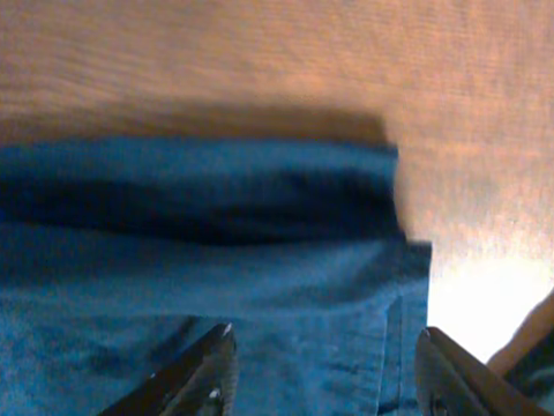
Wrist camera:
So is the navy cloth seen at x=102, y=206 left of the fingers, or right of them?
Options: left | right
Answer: left
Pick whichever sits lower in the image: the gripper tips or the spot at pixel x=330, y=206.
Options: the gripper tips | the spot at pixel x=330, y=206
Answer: the gripper tips
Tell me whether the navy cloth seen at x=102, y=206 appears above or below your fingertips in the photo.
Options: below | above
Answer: above
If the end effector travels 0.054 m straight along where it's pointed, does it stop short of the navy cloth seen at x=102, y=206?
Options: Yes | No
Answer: Yes
